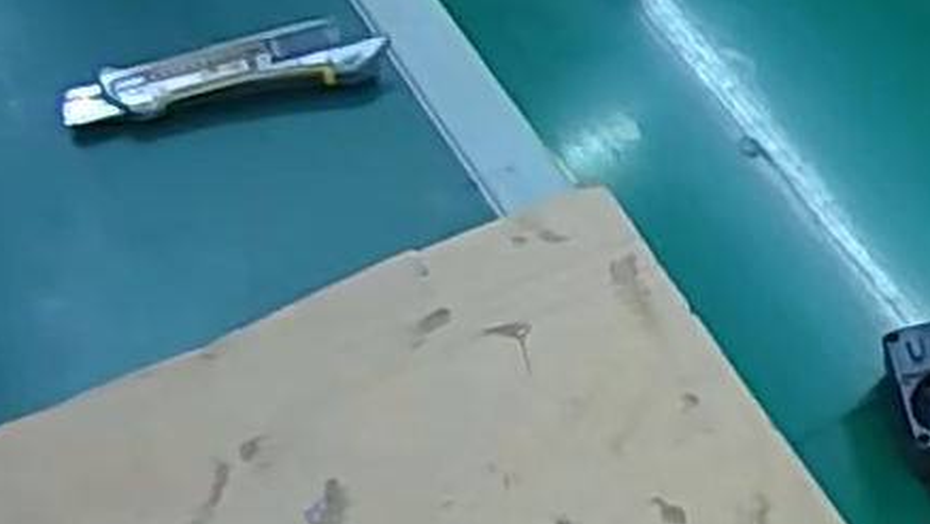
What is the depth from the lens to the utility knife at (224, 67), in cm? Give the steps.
Edges: (61, 100), (388, 41)
True size parallel to the image plane ≈ 16.3 cm
Size in the image = √((388 − 61)² + (100 − 41)²) = 332 px
Focal length ≈ 1310 px
Distance = focal length × true size ÷ size in the image = 1310 × 16.3 ÷ 332 = 64.3 cm
